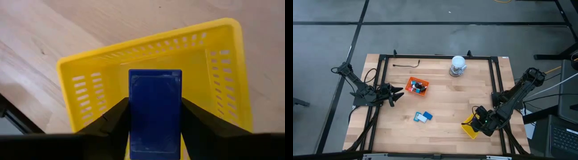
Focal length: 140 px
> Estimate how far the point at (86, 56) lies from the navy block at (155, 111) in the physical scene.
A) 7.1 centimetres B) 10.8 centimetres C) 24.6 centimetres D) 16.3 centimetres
A
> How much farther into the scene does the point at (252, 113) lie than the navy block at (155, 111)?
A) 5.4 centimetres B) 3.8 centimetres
A
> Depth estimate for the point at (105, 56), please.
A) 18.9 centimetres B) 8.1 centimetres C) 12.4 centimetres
C
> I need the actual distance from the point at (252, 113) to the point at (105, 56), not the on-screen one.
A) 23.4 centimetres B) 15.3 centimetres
B
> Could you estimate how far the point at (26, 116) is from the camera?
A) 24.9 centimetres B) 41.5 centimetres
A
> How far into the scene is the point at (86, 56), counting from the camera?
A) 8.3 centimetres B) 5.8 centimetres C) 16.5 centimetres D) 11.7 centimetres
D
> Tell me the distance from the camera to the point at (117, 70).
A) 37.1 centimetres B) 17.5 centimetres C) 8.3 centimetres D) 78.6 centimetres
B
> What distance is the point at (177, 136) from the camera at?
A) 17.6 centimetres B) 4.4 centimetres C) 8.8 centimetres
C
